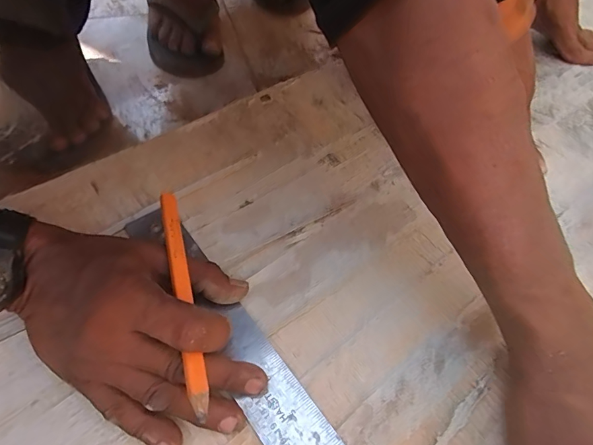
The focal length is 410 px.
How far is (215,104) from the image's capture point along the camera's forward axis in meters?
0.52

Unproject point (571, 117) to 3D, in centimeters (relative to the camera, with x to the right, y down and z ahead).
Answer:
(29.4, -11.3, 44.1)

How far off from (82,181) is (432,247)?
0.30 meters

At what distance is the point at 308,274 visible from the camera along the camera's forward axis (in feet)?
1.02

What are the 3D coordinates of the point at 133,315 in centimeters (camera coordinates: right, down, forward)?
(-8.7, 5.0, 22.1)

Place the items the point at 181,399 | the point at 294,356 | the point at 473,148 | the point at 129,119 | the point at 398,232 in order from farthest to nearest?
the point at 129,119, the point at 398,232, the point at 294,356, the point at 181,399, the point at 473,148

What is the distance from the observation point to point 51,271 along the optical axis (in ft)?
0.79

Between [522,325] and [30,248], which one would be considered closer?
[522,325]

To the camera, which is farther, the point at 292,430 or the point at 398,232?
the point at 398,232

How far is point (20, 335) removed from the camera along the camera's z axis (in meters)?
0.27

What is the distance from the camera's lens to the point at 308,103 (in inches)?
17.15

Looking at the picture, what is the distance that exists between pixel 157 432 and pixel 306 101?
1.092 feet

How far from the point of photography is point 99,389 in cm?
23.4

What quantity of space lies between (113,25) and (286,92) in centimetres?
34.2

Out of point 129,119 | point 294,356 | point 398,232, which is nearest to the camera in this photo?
point 294,356

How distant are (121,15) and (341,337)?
0.59 metres

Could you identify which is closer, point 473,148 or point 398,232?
point 473,148

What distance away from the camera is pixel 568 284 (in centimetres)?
22.4

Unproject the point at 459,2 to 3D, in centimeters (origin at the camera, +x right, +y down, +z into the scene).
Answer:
(7.6, -10.3, 19.3)

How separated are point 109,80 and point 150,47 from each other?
0.08m

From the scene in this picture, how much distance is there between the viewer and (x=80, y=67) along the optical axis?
0.48 meters

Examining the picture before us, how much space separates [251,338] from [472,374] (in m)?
0.15

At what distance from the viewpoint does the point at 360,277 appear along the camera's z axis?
0.31m
